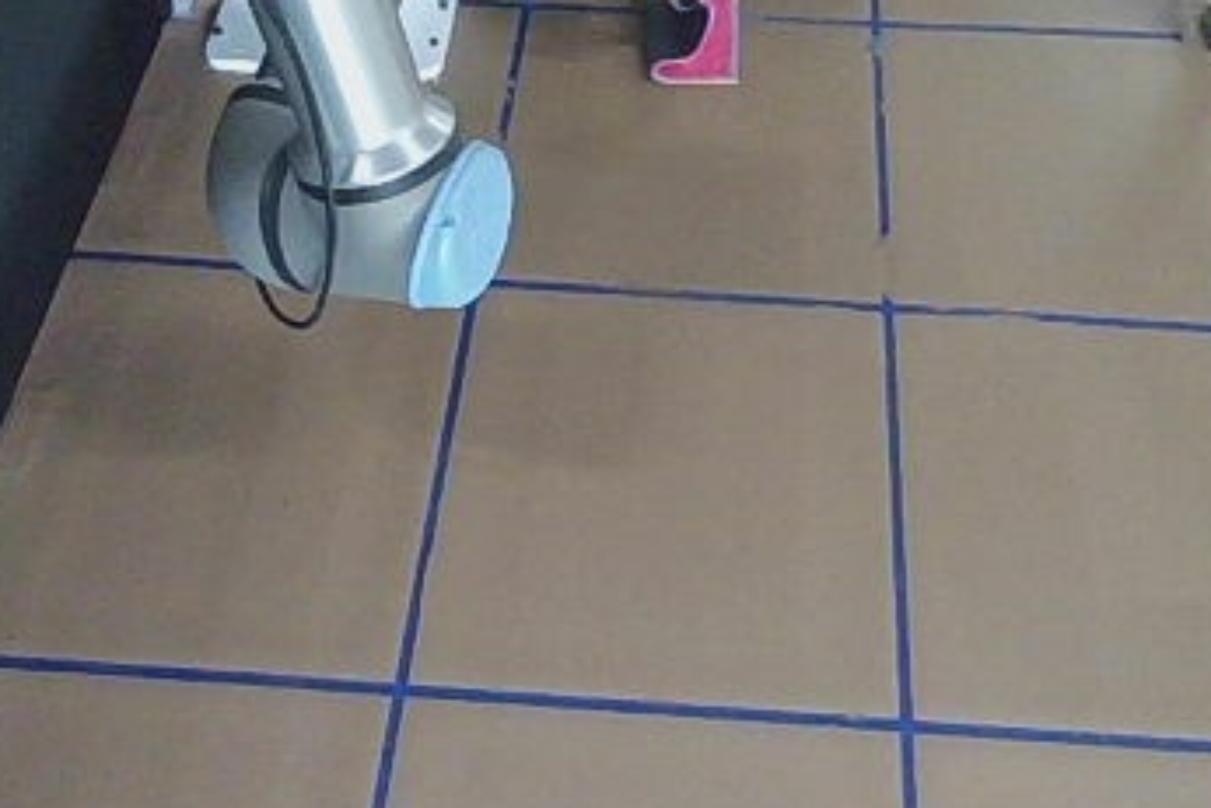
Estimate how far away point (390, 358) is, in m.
1.203
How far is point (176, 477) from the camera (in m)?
1.133
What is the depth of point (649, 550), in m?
1.093
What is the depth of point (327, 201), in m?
0.844
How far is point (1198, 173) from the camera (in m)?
1.341
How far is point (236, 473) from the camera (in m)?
1.134
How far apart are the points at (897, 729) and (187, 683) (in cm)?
56.2
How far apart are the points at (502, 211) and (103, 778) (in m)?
0.531
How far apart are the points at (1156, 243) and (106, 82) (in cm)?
119.3
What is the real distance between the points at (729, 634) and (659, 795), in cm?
14.0
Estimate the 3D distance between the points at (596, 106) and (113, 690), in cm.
74.3
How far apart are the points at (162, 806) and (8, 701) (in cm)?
16.0
